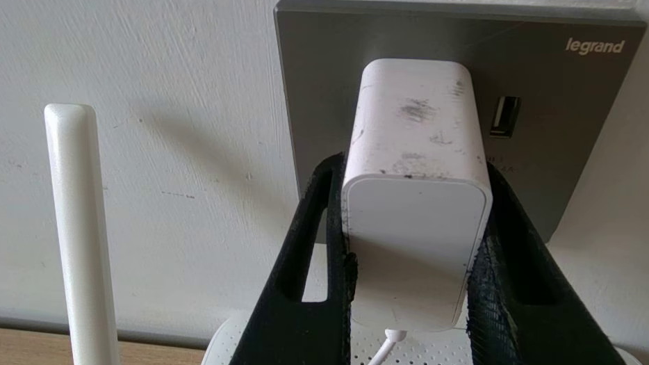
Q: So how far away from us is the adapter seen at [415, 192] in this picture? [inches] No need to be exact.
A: Roughly 4 inches
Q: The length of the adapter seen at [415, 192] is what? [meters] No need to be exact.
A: Roughly 0.07 meters
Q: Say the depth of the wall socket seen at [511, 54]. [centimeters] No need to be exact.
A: Roughly 12 centimeters
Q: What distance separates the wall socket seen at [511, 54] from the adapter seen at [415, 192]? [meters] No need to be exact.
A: Roughly 0.05 meters
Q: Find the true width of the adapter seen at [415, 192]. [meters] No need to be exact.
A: Roughly 0.03 meters
